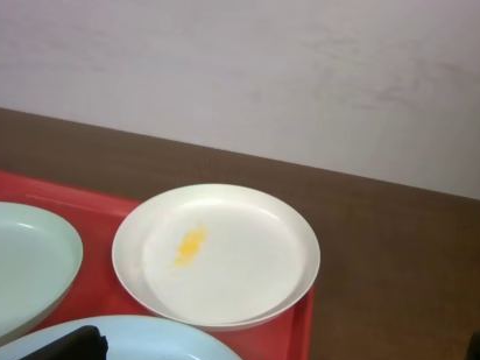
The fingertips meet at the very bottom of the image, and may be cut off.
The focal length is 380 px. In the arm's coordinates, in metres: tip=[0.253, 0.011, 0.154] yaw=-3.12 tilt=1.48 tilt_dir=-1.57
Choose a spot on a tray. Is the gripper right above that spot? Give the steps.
Tray: pixel (272, 344)
Going straight down, the gripper lands: below the image
Offset right in the image ≈ 0.017 m
Offset up in the image ≈ 0.139 m
Image right, in the arm's axes = (cos(yaw), sin(yaw)) = (cos(-3.12), sin(-3.12)) = (-1.000, -0.022)
Image up, in the arm's axes = (-sin(yaw), cos(yaw)) = (0.022, -1.000)
Move = offset right × image right + offset up × image up = 0.017 × (-1.000, -0.022) + 0.139 × (0.022, -1.000) = (-0.014, -0.139) m
New position = tip + move = (0.253, 0.011) + (-0.014, -0.139) = (0.239, -0.128) m
Length of the move = √((-0.014)² + (-0.139)²) = 0.140 m
Lined up (within 0.02 m)? 0.140 ≥ 0.02, so no
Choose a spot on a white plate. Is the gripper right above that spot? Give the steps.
White plate: pixel (218, 251)
Going straight down, the gripper lands: below the image
Offset right in the image ≈ -0.040 m
Offset up in the image ≈ 0.234 m
Image right, in the arm's axes = (cos(yaw), sin(yaw)) = (cos(-3.12), sin(-3.12)) = (-1.000, -0.022)
Image up, in the arm's axes = (-sin(yaw), cos(yaw)) = (0.022, -1.000)
Move = offset right × image right + offset up × image up = -0.040 × (-1.000, -0.022) + 0.234 × (0.022, -1.000) = (0.045, -0.233) m
New position = tip + move = (0.253, 0.011) + (0.045, -0.233) = (0.298, -0.222) m
Length of the move = √(0.045² + (-0.233)²) = 0.237 m
Lined up (within 0.02 m)? 0.237 ≥ 0.02, so no
